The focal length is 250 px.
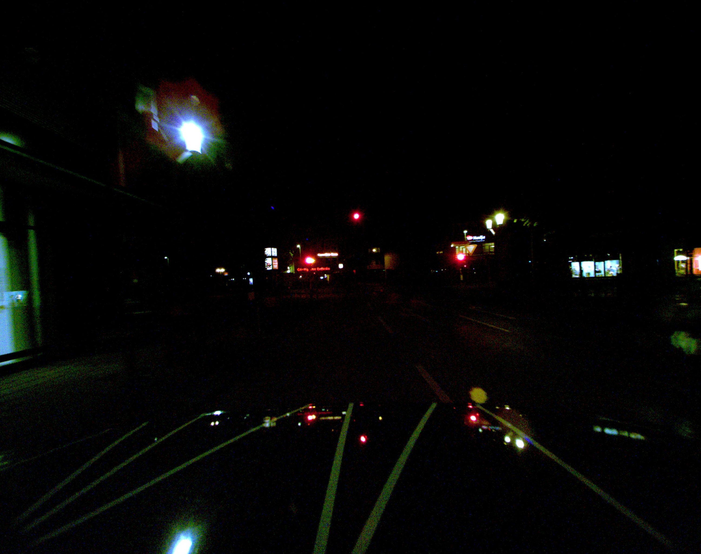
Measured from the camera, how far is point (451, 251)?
41781 millimetres

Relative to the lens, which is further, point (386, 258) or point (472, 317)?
point (386, 258)

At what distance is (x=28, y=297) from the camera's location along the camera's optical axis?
4.83 metres

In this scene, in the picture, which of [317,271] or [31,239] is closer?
[31,239]

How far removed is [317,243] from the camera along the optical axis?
176ft

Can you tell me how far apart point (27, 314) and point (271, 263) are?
2172 centimetres

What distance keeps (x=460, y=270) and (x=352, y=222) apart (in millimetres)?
36739

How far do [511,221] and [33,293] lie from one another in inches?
1867

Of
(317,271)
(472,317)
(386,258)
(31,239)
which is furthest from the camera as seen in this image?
(386,258)

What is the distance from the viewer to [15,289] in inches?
188

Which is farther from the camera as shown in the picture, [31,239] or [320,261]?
[320,261]

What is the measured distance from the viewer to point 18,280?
15.5 ft

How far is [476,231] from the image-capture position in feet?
133

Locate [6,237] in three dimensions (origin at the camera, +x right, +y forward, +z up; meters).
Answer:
(-6.35, 4.53, 0.77)

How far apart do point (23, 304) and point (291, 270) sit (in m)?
48.2

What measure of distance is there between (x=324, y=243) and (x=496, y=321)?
157 ft

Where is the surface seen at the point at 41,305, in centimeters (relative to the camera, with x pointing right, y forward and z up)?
(-623, 494, -52)

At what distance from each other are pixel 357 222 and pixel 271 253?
11913 mm

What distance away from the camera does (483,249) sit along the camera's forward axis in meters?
40.4

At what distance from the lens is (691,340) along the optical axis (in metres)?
5.16

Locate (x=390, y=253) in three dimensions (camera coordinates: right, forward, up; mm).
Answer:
(9438, 59528, 6268)

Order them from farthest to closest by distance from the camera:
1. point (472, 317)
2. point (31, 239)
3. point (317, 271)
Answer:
point (317, 271), point (472, 317), point (31, 239)

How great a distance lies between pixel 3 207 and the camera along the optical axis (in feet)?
15.3
